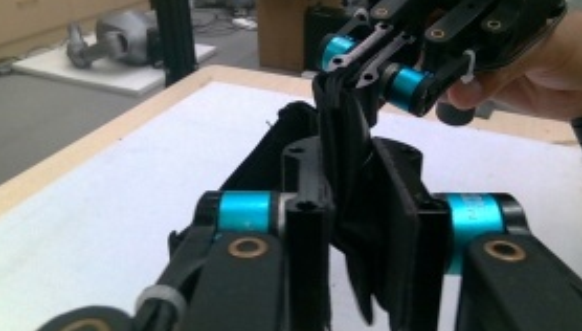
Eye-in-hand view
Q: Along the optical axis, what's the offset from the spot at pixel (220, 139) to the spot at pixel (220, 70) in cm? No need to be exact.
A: 24
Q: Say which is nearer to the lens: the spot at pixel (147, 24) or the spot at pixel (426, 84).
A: spot at pixel (426, 84)
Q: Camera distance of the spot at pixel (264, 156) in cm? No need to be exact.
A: 13
